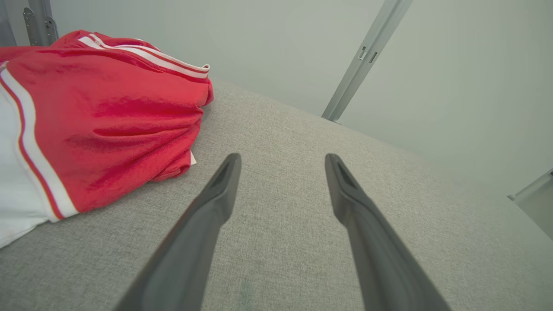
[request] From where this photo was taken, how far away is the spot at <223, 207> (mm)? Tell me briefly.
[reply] The spot at <223, 207> is at a depth of 81 mm.
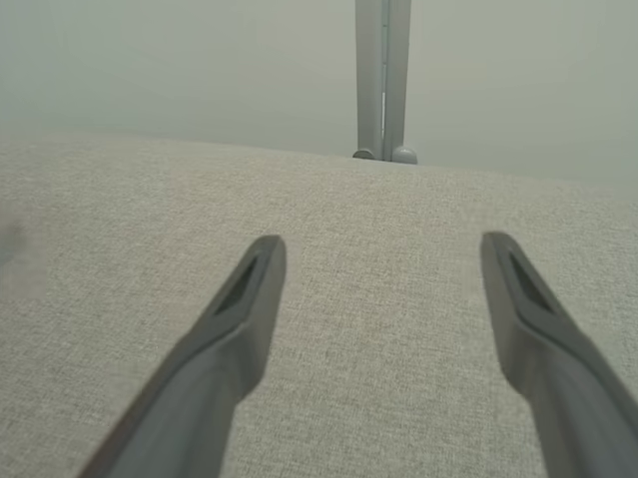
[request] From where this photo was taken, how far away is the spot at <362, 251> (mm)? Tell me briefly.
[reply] The spot at <362, 251> is at a depth of 310 mm.
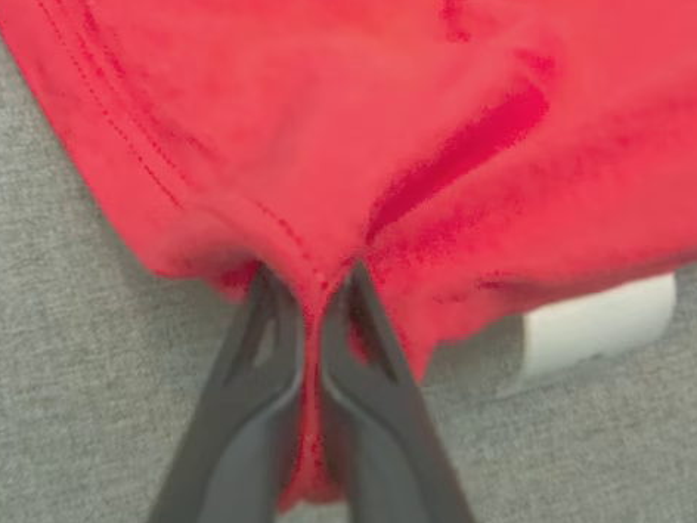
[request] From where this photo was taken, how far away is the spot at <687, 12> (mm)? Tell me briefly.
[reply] The spot at <687, 12> is at a depth of 203 mm.
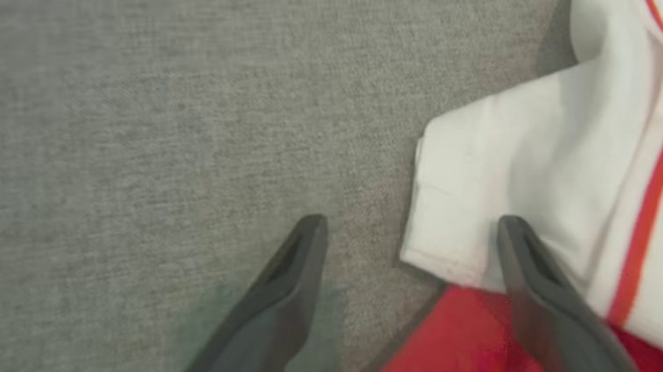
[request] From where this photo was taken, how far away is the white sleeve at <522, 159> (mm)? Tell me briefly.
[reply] The white sleeve at <522, 159> is at a depth of 103 mm.
